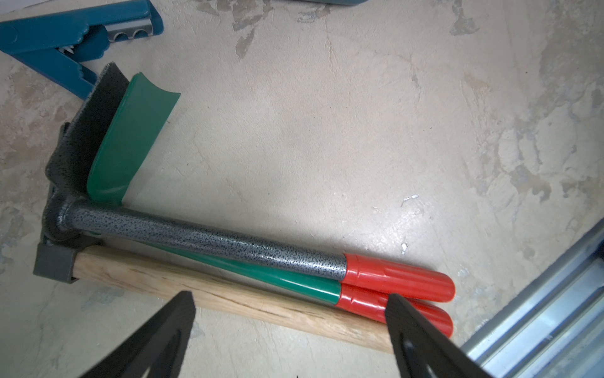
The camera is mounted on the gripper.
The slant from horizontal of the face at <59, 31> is 6°.
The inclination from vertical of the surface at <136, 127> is 6°.
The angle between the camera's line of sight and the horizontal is 85°.
